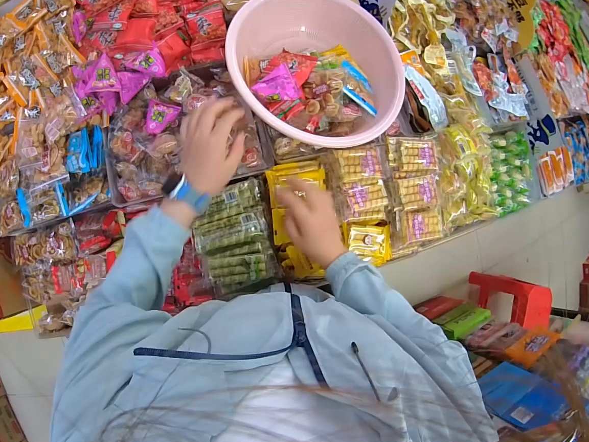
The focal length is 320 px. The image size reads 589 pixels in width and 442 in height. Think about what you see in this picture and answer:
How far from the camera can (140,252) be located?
37.3 centimetres

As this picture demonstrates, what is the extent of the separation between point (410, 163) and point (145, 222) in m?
0.474

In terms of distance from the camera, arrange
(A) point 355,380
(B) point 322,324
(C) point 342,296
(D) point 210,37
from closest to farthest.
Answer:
(A) point 355,380 → (B) point 322,324 → (C) point 342,296 → (D) point 210,37

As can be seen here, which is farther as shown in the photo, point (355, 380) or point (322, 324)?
point (322, 324)

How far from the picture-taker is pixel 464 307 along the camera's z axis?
1419 mm

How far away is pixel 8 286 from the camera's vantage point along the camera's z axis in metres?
0.487

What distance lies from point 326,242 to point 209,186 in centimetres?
19.8

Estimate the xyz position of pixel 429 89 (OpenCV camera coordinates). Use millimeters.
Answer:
(317, -291, 625)

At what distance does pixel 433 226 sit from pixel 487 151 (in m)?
0.277

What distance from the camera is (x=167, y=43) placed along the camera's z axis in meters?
0.501

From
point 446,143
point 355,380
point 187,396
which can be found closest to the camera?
point 187,396

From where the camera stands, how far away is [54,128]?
0.425 meters

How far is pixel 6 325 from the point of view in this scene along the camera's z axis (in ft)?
2.108

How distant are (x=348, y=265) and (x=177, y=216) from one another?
0.266 meters

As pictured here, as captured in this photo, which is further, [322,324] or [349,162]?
[349,162]

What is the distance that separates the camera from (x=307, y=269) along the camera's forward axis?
58.3cm

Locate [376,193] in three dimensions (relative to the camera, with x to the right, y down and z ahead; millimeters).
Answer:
(155, -52, 579)

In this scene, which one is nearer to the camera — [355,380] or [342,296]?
[355,380]

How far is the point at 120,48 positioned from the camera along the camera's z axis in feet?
1.461

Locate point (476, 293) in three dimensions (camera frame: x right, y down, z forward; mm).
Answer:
(1114, 406, 1627)

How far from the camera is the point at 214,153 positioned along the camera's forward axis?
404 mm

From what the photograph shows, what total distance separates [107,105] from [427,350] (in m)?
0.653

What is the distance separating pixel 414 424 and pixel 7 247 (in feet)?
2.795
